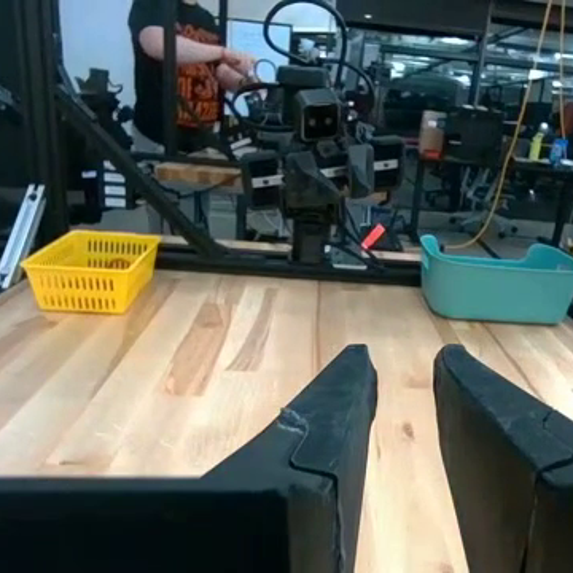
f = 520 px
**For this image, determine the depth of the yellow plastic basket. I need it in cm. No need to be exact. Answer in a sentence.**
The camera is 55 centimeters from the yellow plastic basket.

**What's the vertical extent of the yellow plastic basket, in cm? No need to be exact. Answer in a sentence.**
I'd say 5 centimeters.

